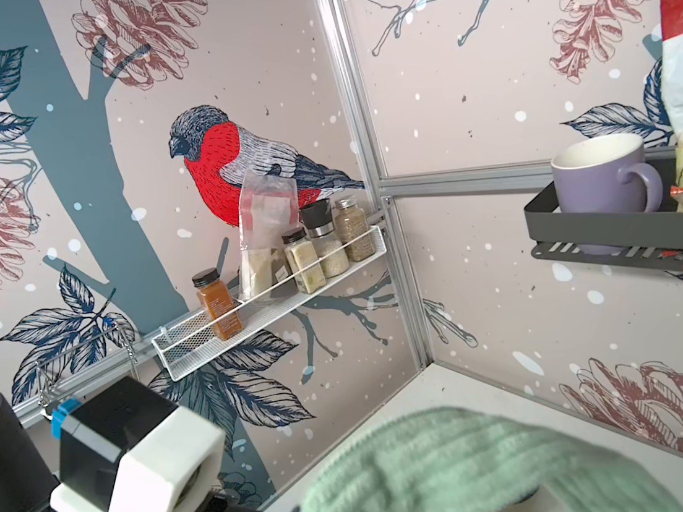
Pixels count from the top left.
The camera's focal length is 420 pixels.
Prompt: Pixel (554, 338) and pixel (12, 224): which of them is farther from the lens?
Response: Pixel (554, 338).

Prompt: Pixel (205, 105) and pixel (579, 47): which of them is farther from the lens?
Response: Pixel (205, 105).

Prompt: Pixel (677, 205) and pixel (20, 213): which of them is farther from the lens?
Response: Pixel (20, 213).

